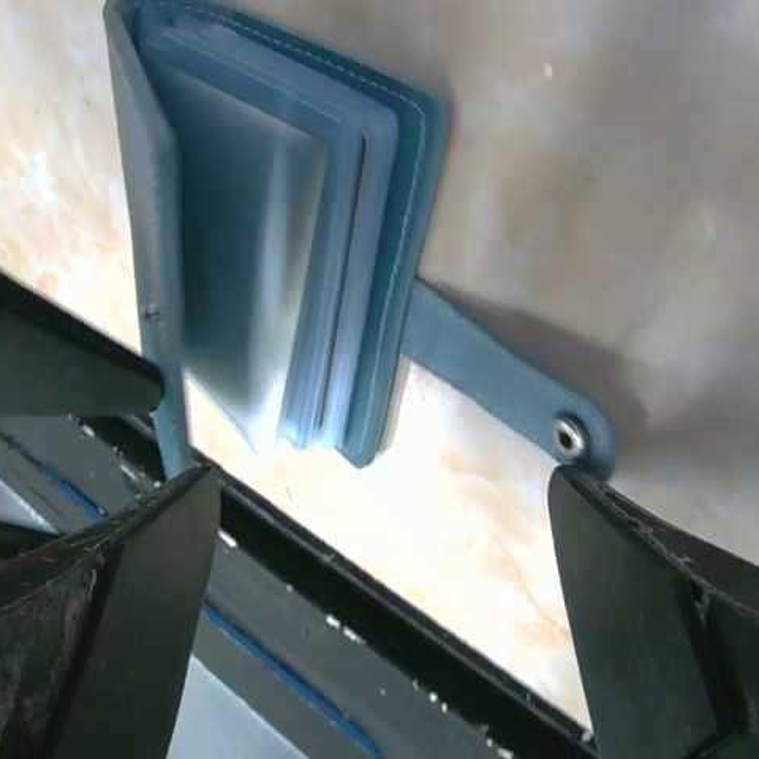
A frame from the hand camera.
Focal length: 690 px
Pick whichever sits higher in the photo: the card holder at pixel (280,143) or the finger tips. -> The card holder at pixel (280,143).
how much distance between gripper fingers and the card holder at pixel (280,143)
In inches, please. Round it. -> Approximately 3 inches.
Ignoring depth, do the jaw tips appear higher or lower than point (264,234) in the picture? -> Lower.
